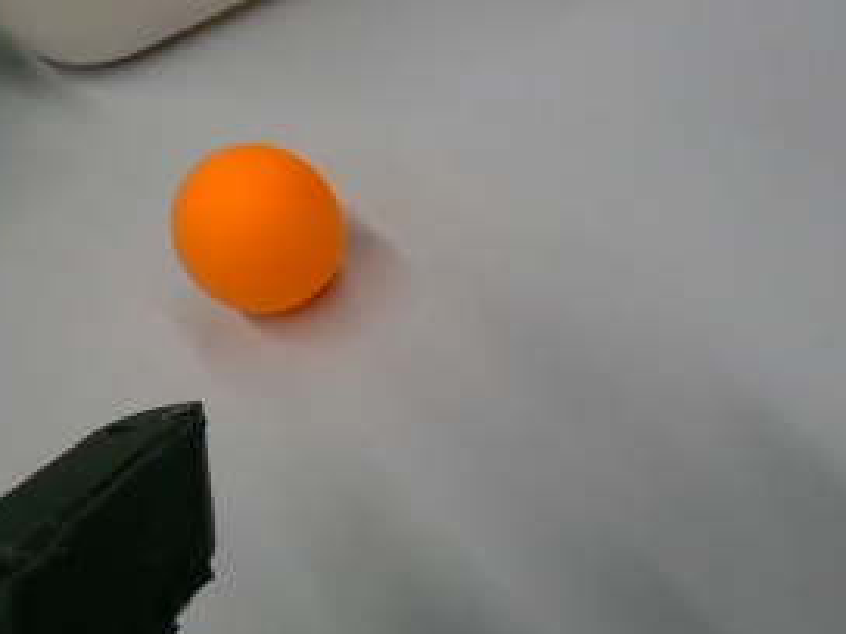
will need to grip the ball at (256, 228), how wide is it
(in millimeters) No need to be exact. Tell me briefly.
Around 38 mm across.

What's the distance from my viewpoint to the ball at (256, 228) (millimeters)? No need to be exact. Tell me briefly.
149 mm or so.

